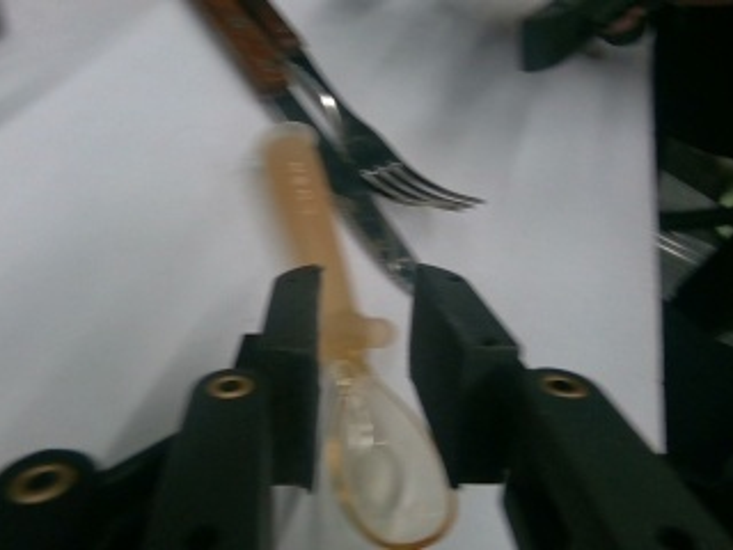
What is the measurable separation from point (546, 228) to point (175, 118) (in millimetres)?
146

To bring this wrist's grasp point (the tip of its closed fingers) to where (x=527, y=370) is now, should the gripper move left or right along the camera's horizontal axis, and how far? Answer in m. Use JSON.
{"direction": "right", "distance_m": 0.025}

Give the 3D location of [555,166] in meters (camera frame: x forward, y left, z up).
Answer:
(0.224, -0.081, 0.047)

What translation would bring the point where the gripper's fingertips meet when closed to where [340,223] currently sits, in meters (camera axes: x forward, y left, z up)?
(0.056, 0.008, 0.025)

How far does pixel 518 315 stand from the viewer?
0.173 metres

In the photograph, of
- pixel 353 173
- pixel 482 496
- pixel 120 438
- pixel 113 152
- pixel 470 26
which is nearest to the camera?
pixel 120 438

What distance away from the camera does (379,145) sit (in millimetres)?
194

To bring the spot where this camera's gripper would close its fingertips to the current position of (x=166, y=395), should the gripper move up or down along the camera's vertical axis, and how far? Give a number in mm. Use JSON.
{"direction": "down", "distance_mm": 23}

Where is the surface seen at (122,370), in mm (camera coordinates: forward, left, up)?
(123, 63, -25)

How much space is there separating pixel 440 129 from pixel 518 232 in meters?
0.056

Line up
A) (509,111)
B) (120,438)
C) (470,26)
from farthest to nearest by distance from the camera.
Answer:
(470,26), (509,111), (120,438)

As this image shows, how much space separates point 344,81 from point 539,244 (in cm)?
10.5

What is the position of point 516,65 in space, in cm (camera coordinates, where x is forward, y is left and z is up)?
(26.1, -7.6, 10.7)

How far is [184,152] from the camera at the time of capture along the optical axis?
0.167 meters

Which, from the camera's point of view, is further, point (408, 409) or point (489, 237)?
point (489, 237)

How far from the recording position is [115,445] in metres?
0.114

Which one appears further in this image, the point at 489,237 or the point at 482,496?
the point at 489,237

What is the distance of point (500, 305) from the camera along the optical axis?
173 mm

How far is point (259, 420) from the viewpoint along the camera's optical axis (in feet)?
0.198

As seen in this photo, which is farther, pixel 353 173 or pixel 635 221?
pixel 635 221

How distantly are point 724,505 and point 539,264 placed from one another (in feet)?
0.426

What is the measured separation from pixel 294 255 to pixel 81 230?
0.210 ft

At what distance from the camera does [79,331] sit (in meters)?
0.125

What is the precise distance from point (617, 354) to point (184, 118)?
17.3cm

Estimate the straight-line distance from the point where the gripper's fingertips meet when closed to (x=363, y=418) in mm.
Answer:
39

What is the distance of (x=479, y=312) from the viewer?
0.087m

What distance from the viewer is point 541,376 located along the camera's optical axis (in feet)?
0.244
